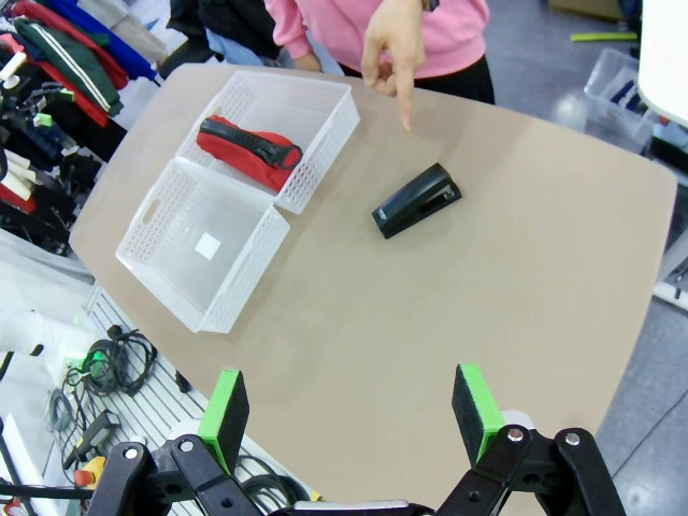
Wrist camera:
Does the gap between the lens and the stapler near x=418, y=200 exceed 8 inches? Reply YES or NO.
YES
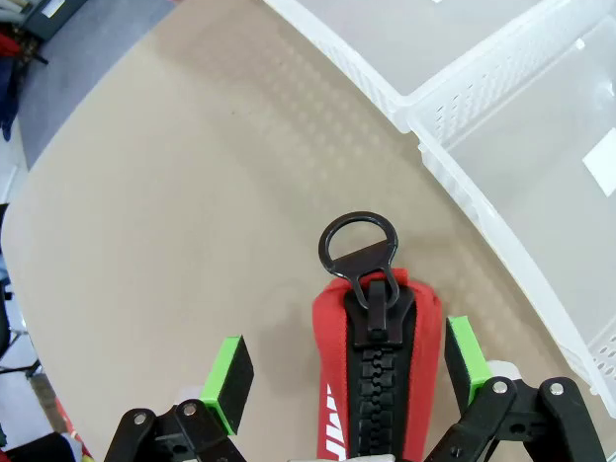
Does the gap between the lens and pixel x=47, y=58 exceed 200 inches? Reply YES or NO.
NO
